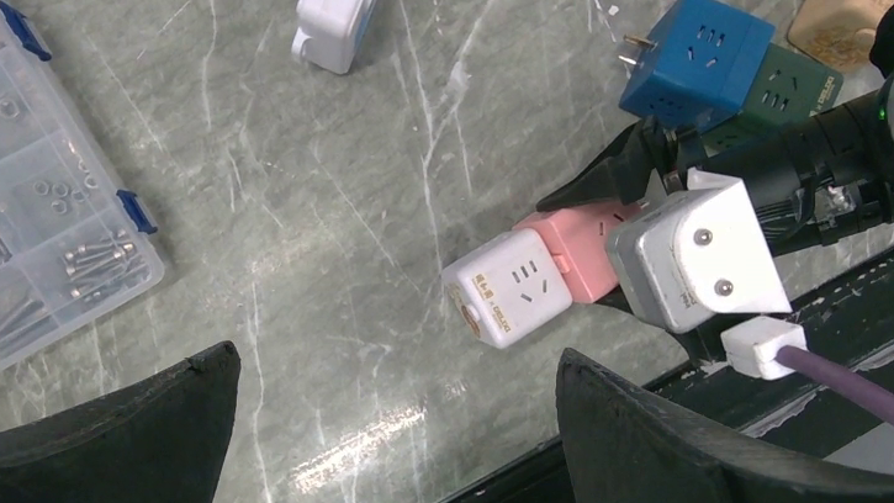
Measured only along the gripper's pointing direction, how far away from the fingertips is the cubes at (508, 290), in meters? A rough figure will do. About 0.12 m.
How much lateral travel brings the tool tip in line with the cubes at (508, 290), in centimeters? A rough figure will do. 6 cm to the right, roughly.
